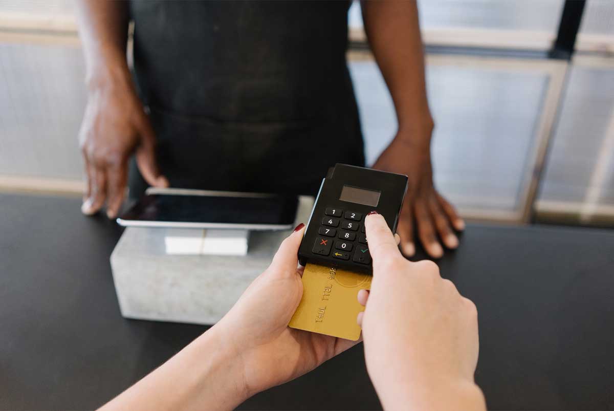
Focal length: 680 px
**Question:** Say the depth of the black plastic casing. (Unit: cm) Digits only.
**Answer:** 55.8

**Question:** 20 centimeters: is the yellow credit card located at (330, 301) farther than that from the camera? Yes or no?
**Answer:** yes

**Question:** Looking at this photo, would you say pixel (49, 275) is nearer to the camera than pixel (95, 120)? Yes or no?
**Answer:** yes

**Question:** Guess how far pixel (193, 49) is from the lens. (Unit: cm) Digits only.
**Answer:** 76.5

